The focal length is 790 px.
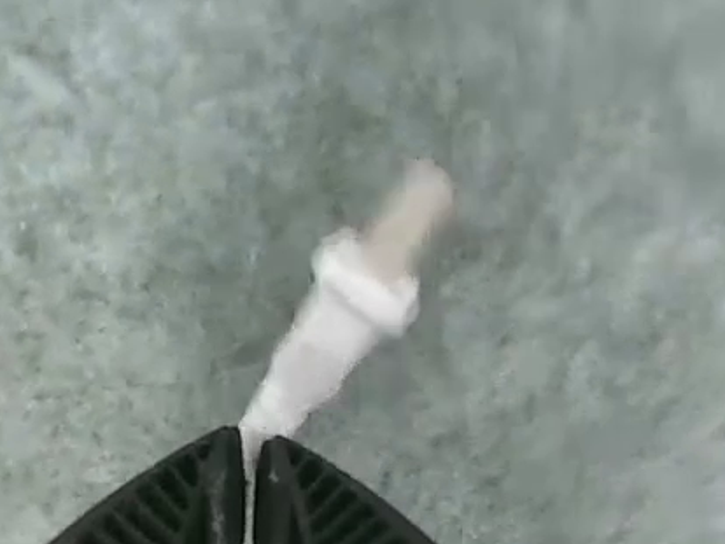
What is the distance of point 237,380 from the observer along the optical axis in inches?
5.26

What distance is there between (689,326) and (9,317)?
115mm

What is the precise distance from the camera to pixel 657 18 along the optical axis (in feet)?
0.435

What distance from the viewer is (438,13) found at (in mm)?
131

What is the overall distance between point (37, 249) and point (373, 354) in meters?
0.059

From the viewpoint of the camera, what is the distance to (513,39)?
0.433 ft

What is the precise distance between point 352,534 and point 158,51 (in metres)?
0.082

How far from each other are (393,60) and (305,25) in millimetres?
15

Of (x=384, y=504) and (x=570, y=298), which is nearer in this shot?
(x=384, y=504)

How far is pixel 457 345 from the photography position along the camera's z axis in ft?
0.443

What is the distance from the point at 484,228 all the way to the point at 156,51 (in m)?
0.061

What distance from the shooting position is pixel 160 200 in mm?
131

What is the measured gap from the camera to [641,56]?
0.436 ft

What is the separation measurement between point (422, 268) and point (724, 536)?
0.233 feet

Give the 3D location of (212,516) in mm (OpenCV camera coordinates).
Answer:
(-22, 35, 111)

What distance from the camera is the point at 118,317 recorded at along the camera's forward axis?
0.132 m

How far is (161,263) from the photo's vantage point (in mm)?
131

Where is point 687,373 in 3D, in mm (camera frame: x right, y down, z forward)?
(55, 17, 138)

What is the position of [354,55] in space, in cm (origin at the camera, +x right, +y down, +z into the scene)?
(-0.1, -3.5, 13.1)

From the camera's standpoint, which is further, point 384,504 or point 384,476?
point 384,476
